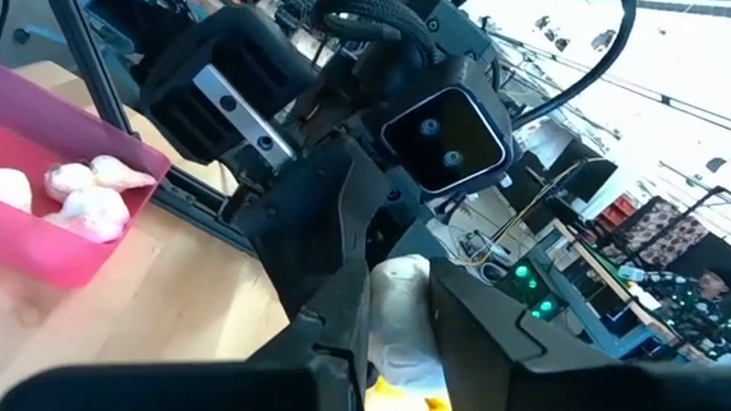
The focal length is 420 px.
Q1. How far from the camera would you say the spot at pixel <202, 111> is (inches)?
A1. 6.3

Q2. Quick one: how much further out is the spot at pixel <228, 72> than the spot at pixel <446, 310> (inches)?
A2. 2.6

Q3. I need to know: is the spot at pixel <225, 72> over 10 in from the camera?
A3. No

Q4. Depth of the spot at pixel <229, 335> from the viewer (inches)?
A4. 17.0

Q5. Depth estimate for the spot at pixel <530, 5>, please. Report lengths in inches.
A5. 179.4

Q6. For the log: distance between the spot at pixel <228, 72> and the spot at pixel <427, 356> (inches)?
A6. 4.7

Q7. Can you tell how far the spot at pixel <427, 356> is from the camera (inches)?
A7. 3.8

